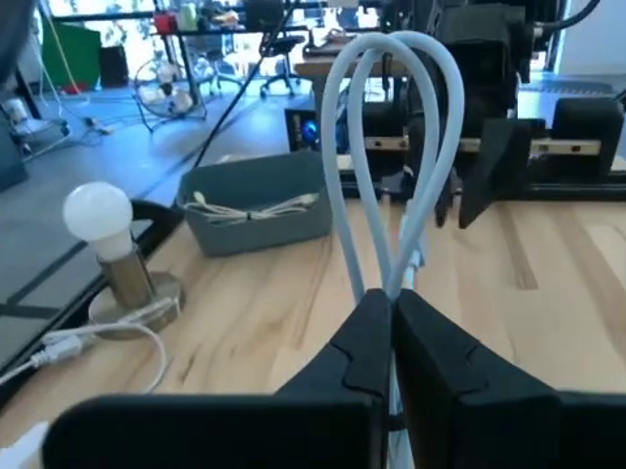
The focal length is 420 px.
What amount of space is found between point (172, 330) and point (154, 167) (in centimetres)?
306.3

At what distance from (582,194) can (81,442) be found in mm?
698

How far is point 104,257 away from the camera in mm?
439

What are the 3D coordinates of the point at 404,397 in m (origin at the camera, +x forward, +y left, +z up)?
(0.087, -0.019, -0.035)

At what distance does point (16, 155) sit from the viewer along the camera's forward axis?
332.0 cm

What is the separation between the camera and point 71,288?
2069 mm

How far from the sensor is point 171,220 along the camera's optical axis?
2.144 feet

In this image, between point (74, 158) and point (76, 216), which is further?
point (74, 158)

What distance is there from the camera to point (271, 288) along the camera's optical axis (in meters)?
0.500

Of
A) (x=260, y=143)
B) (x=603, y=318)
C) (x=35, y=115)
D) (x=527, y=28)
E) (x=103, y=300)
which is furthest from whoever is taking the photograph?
(x=35, y=115)

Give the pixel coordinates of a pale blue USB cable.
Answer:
(436,117)

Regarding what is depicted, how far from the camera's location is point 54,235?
8.346 ft

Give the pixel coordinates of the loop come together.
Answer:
(394, 267)

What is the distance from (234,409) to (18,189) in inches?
150.14

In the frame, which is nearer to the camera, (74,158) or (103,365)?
(103,365)

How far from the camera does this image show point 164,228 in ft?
2.102

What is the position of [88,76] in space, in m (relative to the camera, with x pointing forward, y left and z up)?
(4.486, 2.260, 1.602)

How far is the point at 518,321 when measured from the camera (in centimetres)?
40.4

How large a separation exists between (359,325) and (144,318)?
1.384ft
